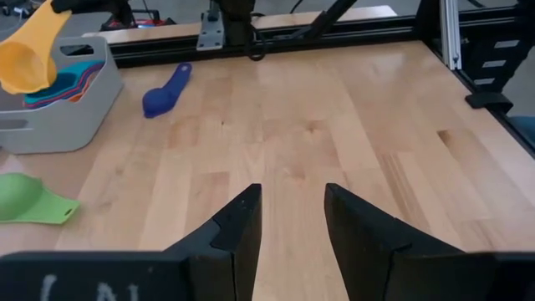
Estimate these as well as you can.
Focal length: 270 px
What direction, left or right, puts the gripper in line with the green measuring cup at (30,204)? left
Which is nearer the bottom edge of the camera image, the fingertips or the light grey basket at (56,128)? the fingertips
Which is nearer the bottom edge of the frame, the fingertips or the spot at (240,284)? the spot at (240,284)
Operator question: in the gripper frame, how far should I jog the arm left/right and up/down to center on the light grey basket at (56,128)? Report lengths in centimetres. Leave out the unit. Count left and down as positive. [29.2, 3.4]
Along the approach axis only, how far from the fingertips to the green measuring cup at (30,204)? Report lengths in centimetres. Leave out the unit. 18.2
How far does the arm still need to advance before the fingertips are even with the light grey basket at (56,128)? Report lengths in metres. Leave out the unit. 0.245
